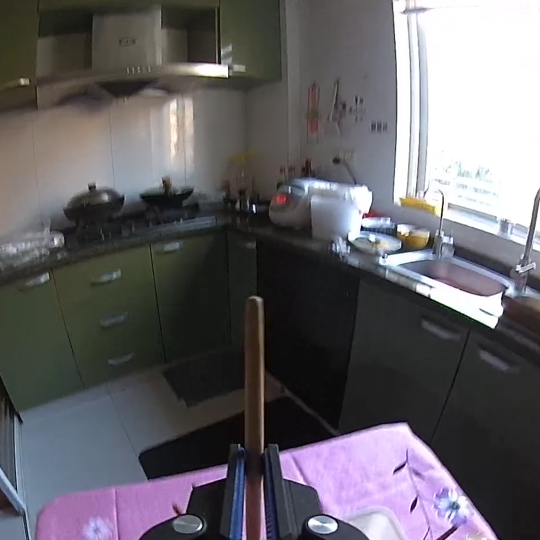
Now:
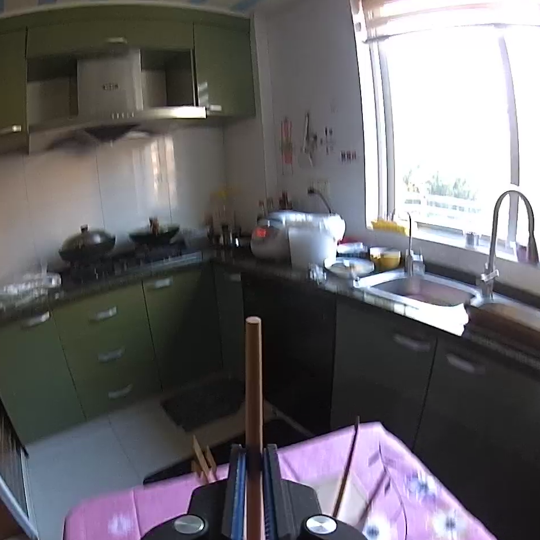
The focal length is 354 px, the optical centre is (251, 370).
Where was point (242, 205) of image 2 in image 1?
[261, 170]
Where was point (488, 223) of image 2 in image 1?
[527, 211]
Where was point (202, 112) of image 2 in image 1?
[225, 71]
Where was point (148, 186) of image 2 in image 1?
[164, 146]
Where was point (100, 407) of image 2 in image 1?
[99, 375]
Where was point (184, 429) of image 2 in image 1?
[186, 402]
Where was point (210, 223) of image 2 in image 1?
[226, 187]
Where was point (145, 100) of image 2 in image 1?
[165, 56]
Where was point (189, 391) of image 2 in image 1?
[194, 361]
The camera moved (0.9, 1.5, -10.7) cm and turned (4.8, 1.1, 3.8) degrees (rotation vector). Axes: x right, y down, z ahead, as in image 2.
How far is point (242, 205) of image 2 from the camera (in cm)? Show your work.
Match in image 1: (261, 170)
Lens distortion: too large to triangulate
Depth ≈ 217.2 cm
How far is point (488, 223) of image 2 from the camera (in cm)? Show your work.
Match in image 1: (527, 211)
Lens distortion: too large to triangulate
Depth ≈ 116.8 cm
